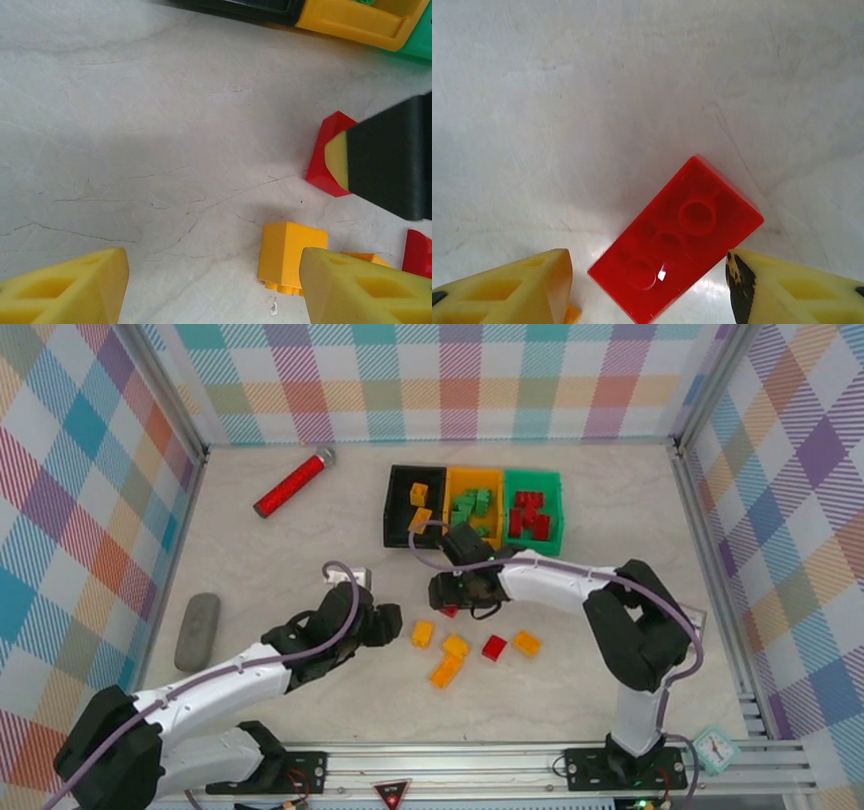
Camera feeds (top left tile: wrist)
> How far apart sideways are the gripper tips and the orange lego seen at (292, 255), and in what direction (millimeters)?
right by 49 millimetres
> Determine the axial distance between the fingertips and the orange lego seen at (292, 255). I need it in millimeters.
54 millimetres
